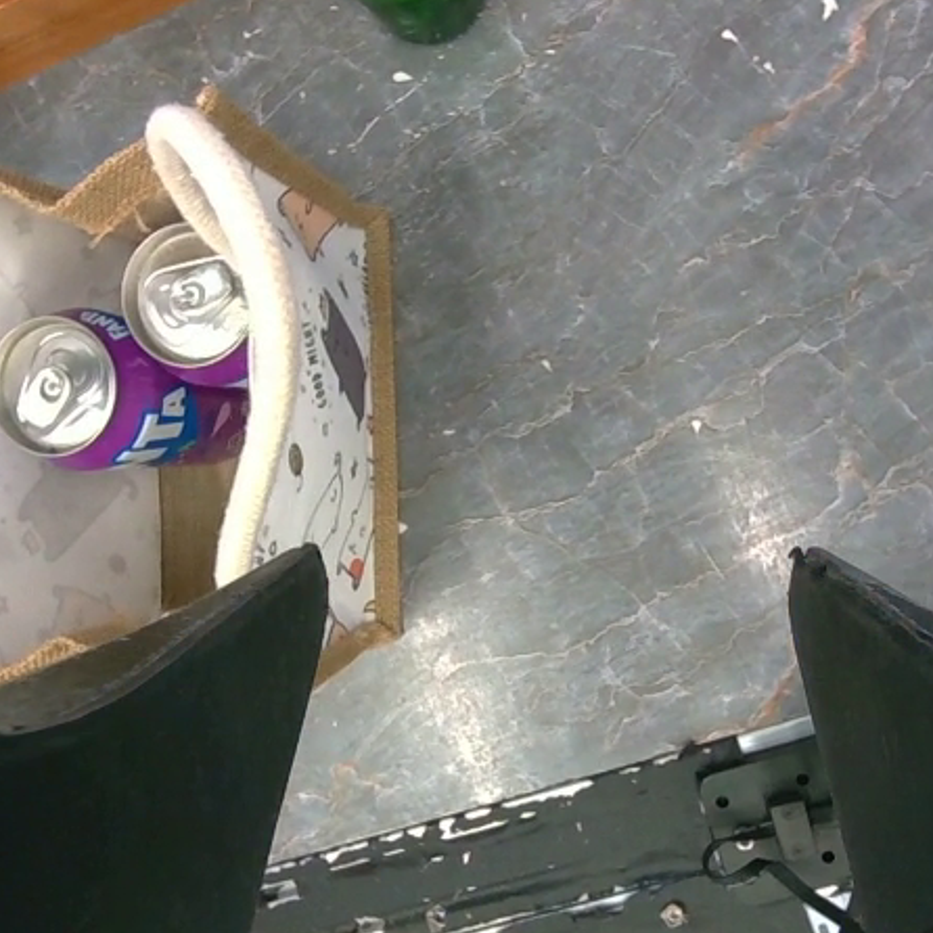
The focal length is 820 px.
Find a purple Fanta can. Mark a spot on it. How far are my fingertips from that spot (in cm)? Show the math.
Where the fingertips would meet: pixel (554, 578), depth ≈ 14.9 cm
Purple Fanta can: pixel (78, 394), depth ≈ 31.1 cm
Ahead = object depth - fingertip depth = 31.1 - 14.9 = 16.2 cm
Right of the fingertips ≈ -18.5 cm
Down from the fingertips ≈ -5.2 cm
Total distance = √(ahead² + right² + down²) = √(16.2² + (-18.5)² + (-5.2)²) = 25.1 cm
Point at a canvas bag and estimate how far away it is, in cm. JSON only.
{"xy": [32, 561], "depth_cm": 33.5}
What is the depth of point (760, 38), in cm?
38.5
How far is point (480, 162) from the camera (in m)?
0.403
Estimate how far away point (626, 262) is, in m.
0.397
